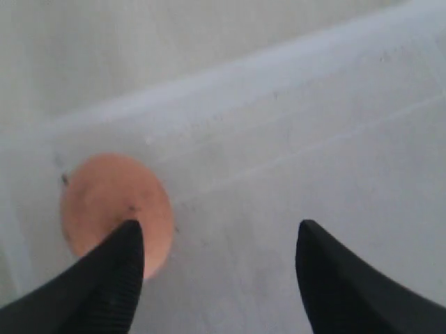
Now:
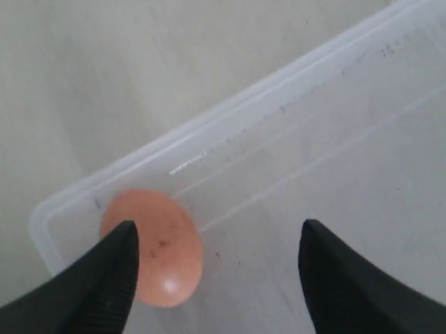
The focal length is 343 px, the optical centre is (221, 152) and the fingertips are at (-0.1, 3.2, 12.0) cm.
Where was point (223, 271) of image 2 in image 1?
[187, 250]
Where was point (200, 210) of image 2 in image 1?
[173, 183]
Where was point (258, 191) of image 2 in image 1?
[234, 173]
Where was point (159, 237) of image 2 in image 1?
[129, 202]
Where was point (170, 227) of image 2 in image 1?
[143, 194]
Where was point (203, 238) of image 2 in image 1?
[172, 213]
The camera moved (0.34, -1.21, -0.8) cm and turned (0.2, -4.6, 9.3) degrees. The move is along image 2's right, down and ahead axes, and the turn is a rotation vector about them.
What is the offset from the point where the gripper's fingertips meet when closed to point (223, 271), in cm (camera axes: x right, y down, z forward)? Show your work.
In image 1: (187, 250)
Lens distortion: small
Without the rotation = (187, 250) rotated by (-0.2, 4.6, -9.3) degrees = (231, 253)
Shift in y = 253 - 271 = -18 px
Pixels from centre = 253 - 152 = 101 px
Depth = (focal length * move down - pixels from centre * move ahead) / shift = (343 * (-1.21) - 101 * (-0.8)) / (-18) = (-415.03 - (-80.8)) / (-18) = -334.23 / (-18) = 18.6 cm
Right of the camera = (x - centre x) * depth / focal length = (223 - 221) * 18.6 / 343 = 0.1 cm
Down from the camera = (y - centre y) * depth / focal length = (271 - 152) * 18.6 / 343 = 6.5 cm
Offset = (right, down, depth) - fingertips = (0.1, 6.5, 18.6) - (-0.1, 3.2, 12.0) = (0.2, 3.3, 6.6) cm
Between the fingers? no
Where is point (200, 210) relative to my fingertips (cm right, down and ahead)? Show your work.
In image 1: (173, 183)
Lens distortion: small
Without the rotation = (173, 183) rotated by (-0.2, 4.6, -9.3) degrees = (206, 189)
Shift in y = 189 - 210 = -21 px
Pixels from centre = 189 - 152 = 37 px
Depth = (focal length * move down - pixels from centre * move ahead) / shift = (343 * (-1.21) - 37 * (-0.8)) / (-21) = (-415.03 - (-29.6)) / (-21) = -385.43 / (-21) = 18.4 cm
Right of the camera = (x - centre x) * depth / focal length = (200 - 221) * 18.4 / 343 = -1.1 cm
Down from the camera = (y - centre y) * depth / focal length = (210 - 152) * 18.4 / 343 = 3.1 cm
Offset = (right, down, depth) - fingertips = (-1.1, 3.1, 18.4) - (-0.1, 3.2, 12.0) = (-1.0, -0.1, 6.4) cm
Between the fingers? no
